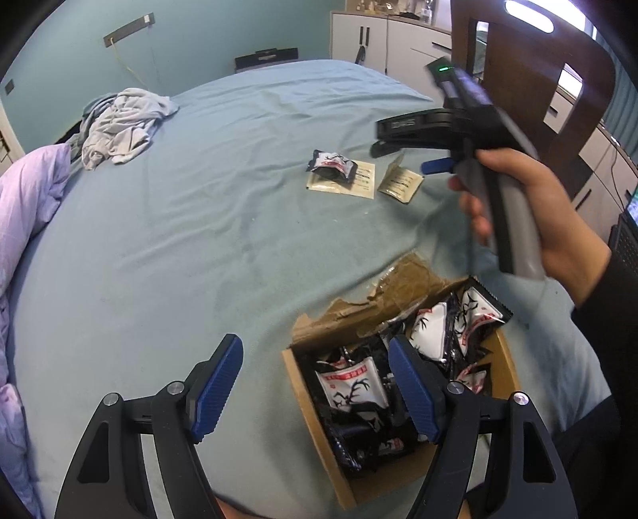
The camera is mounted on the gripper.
1. Guess how far the surface at (251, 265) is from the lens. Measure in centimetres. Answer in a sentence.
In this image, the depth of the surface at (251, 265) is roughly 26.7cm.
2. Which has the larger distance to the camera, the surface at (196, 344) or the surface at (237, 439)? Answer in a sentence.
Of the surface at (196, 344) and the surface at (237, 439), the one sitting further away is the surface at (196, 344).
3. What distance is the surface at (128, 388) from the camera at in centimetres? Answer in a sentence.
The surface at (128, 388) has a depth from the camera of 19.3cm.
4. How far into the scene is the surface at (279, 399), counting from the camera in centimetres? Tell me briefly.
The surface at (279, 399) lies at roughly 20.2cm from the camera.
5. How far off is the surface at (122, 255) from the surface at (237, 439) in centimetres? Answer in a sentence.
The 3D distance between the surface at (237, 439) and the surface at (122, 255) comes to 28.8cm.
6. Give the depth of the surface at (122, 255) relative to the camera. Measure in centimetres. Tell me briefly.
The surface at (122, 255) appears at a camera distance of 27.4cm.
